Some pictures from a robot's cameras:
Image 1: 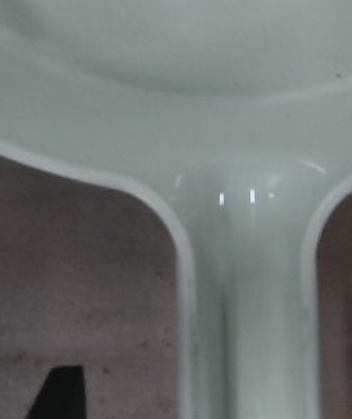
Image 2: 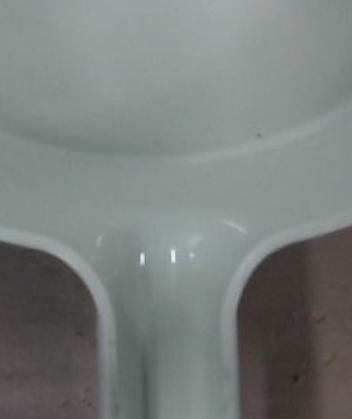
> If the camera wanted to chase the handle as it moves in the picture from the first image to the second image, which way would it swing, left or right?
Left
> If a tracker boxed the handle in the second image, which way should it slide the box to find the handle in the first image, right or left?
Right
